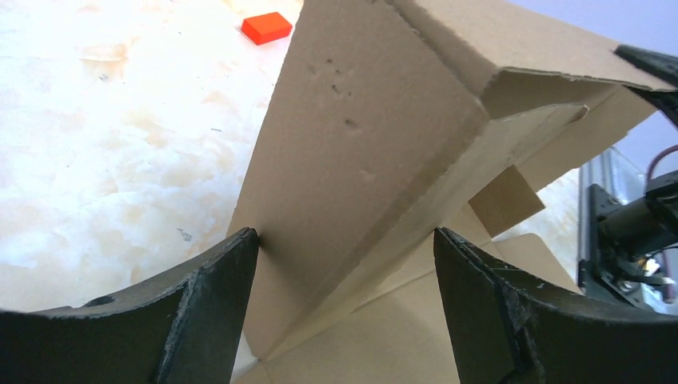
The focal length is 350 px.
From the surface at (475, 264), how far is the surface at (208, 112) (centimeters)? roughly 23.8cm
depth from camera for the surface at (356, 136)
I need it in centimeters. I'd estimate 8.7cm.
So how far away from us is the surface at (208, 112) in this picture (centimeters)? Around 27.0cm.
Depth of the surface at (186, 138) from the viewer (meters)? Estimated at 0.248m.
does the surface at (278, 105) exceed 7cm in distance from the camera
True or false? True
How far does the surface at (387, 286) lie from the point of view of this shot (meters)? 0.253m from the camera.
